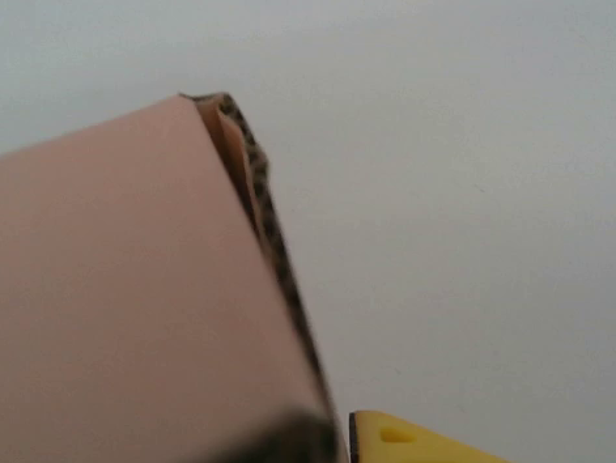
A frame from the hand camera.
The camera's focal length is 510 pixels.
### If you measured from the camera, would the spot at <563, 209> or the spot at <478, 396> be closer?
spot at <478, 396>

### If you measured from the camera, would the spot at <77, 68> or the spot at <390, 179> be closer?
spot at <390, 179>

### If you measured from the camera, would the spot at <430, 90> or the spot at <518, 408> be closer?
spot at <518, 408>

### Distance between the spot at <546, 461> and the spot at <390, 179> please
(in inches) Just the number.
4.4

